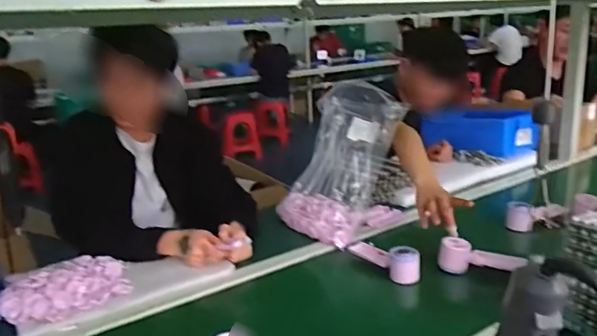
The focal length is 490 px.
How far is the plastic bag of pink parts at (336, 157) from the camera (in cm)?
122.2
